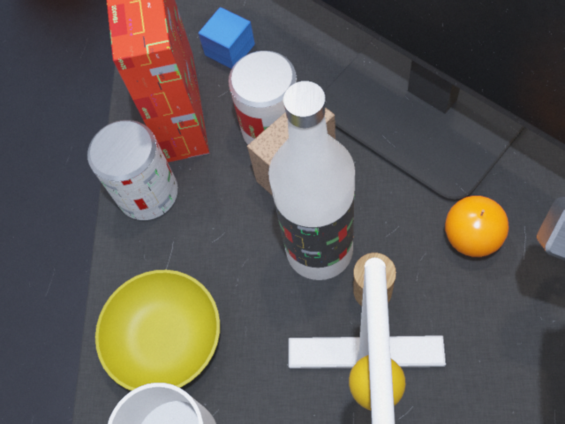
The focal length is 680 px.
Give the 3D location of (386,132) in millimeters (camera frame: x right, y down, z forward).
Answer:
(124, -94, 817)

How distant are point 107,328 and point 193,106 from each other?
10.22 inches

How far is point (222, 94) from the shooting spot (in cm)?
87.1

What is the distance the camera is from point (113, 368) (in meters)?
0.713

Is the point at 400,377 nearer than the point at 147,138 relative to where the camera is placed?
Yes

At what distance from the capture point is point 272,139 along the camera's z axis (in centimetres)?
73.8

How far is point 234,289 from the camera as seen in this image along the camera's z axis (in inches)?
30.02

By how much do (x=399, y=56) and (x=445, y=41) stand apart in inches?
6.46

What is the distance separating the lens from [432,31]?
70.0 cm

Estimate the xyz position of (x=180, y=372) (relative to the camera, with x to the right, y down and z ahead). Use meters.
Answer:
(-0.107, 0.168, 0.719)

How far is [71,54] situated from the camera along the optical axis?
1.958 metres

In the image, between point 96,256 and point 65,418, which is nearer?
point 96,256

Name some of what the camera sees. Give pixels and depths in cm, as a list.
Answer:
- monitor (444, 56): 71.9 cm
- box (159, 73): 68.2 cm

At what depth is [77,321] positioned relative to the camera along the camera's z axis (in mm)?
1625

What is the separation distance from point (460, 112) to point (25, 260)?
1.252 metres

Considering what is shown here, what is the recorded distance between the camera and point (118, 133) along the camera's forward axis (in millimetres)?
730

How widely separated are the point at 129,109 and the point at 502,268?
1.620 ft

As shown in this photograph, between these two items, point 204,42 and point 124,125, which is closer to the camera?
point 124,125
